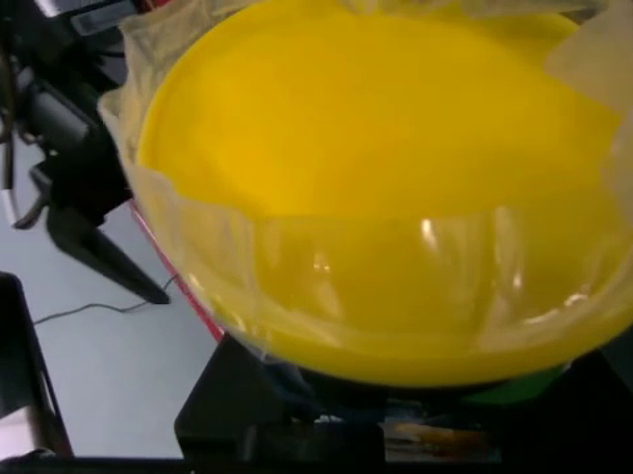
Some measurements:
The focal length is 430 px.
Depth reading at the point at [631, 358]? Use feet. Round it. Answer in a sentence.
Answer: Looking through the camera, the point at [631, 358] is about 1 ft away.
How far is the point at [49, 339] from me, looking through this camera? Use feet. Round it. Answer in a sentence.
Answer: The range from the camera to the point at [49, 339] is 5 ft.
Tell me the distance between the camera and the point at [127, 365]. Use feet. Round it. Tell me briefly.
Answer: The scene depth at the point at [127, 365] is 5 ft.
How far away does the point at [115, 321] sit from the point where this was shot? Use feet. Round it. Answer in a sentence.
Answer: The z-distance from the camera to the point at [115, 321] is 5 ft.
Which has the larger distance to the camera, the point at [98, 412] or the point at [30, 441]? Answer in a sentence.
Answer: From the camera's viewpoint, the farther of the point at [98, 412] and the point at [30, 441] is the point at [98, 412].
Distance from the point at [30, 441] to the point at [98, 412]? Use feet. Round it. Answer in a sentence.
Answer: The 3D distance between the point at [98, 412] and the point at [30, 441] comes to 3 ft.
